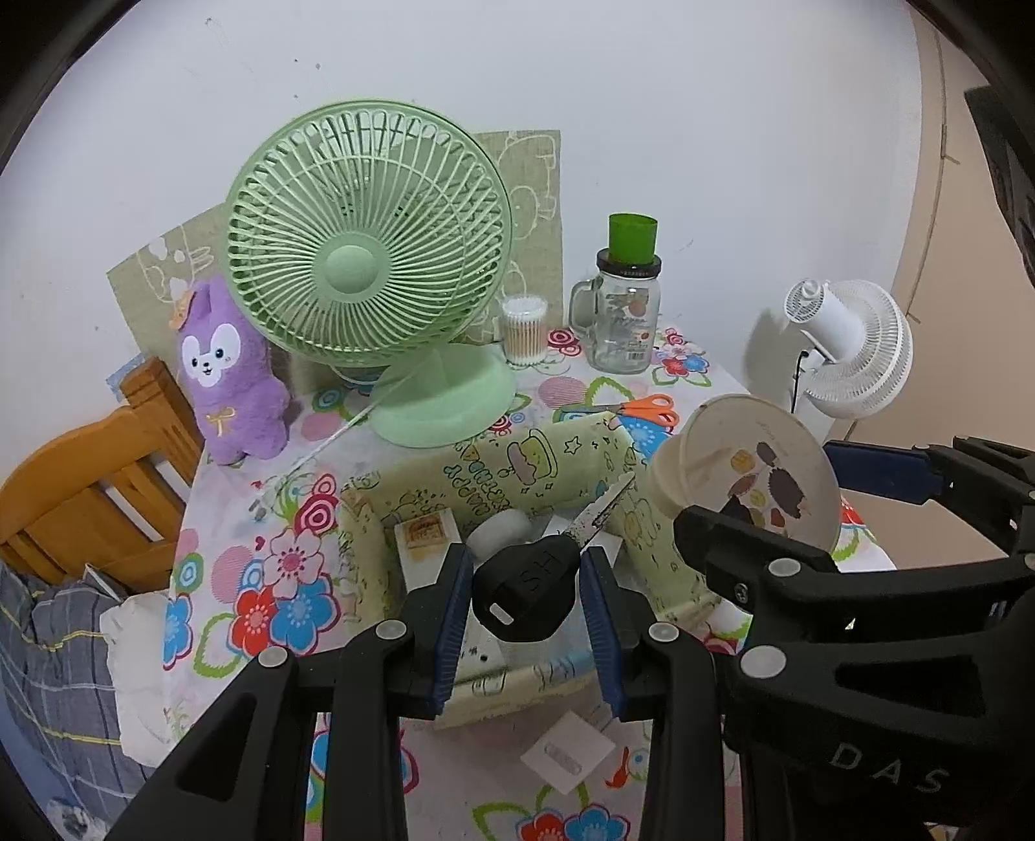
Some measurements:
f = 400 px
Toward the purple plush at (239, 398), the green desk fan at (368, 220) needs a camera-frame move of 0.22 meters left, 0.08 meters down and 0.15 meters forward.
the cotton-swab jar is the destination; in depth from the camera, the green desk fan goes farther
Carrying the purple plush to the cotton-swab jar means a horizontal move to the right in the frame.
